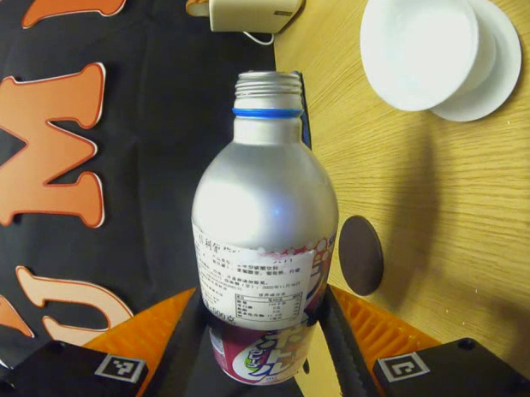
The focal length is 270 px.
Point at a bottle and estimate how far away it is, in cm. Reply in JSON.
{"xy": [266, 199], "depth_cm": 9.1}
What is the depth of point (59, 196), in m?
0.423
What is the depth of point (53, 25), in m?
0.435
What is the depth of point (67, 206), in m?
0.424
